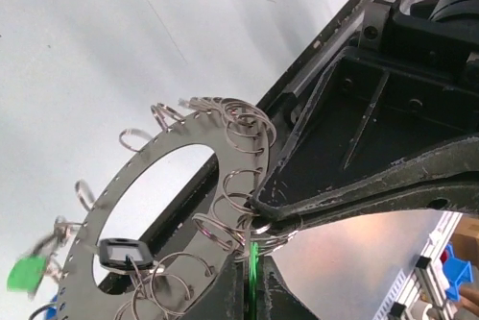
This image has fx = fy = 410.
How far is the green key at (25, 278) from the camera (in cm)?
37.6
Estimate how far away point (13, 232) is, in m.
0.355
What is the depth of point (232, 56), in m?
0.478
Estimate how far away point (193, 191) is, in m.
0.474
